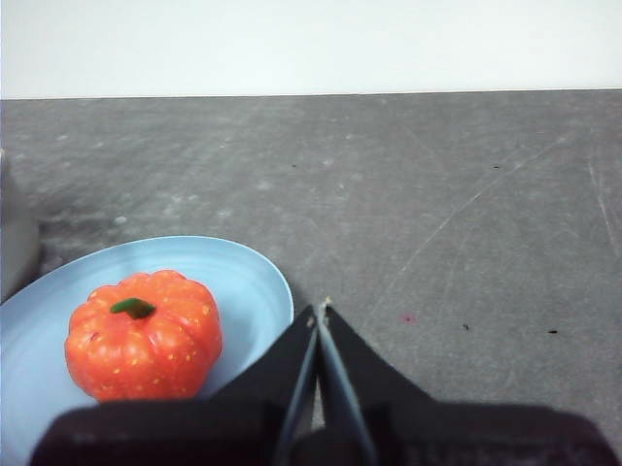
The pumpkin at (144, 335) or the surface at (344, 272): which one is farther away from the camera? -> the surface at (344, 272)
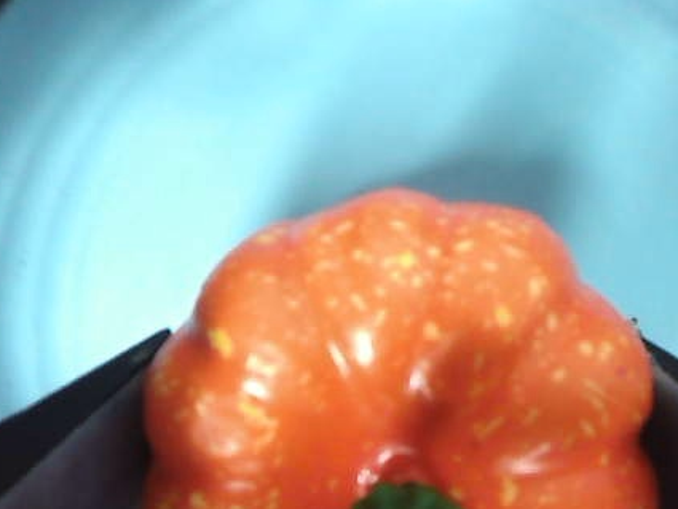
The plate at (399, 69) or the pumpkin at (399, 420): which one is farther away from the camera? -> the plate
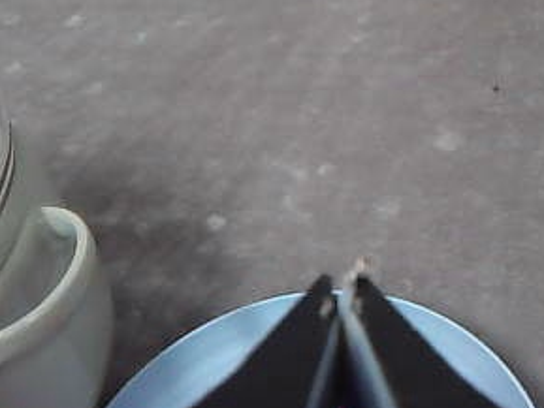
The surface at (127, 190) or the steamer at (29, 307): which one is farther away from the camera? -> the surface at (127, 190)
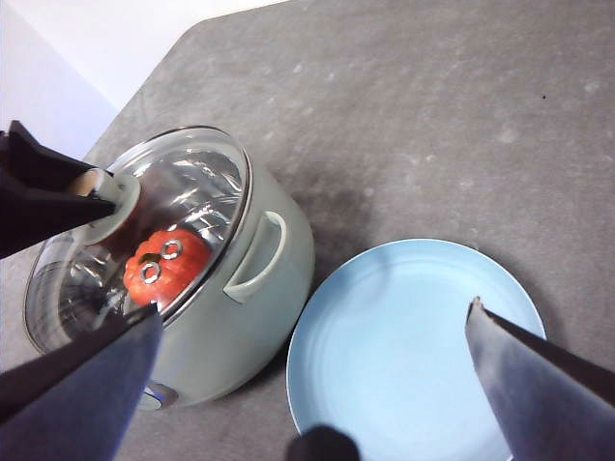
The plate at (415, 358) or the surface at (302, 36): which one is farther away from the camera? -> the surface at (302, 36)
